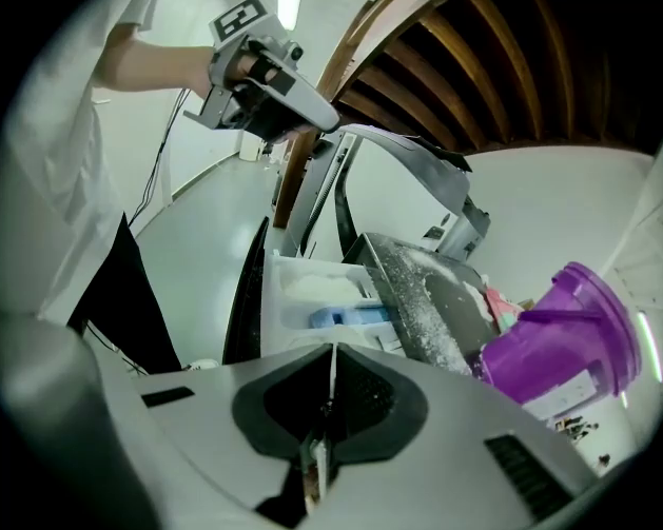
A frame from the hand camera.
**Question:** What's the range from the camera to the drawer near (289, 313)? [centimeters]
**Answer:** 16.4 cm

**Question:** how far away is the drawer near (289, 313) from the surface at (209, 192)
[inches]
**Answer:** 101.4 in

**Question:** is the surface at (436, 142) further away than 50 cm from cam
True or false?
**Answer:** true

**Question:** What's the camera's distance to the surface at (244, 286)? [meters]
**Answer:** 0.125 m

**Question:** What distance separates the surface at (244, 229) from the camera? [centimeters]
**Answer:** 154.1 cm

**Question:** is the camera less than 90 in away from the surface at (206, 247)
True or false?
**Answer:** true

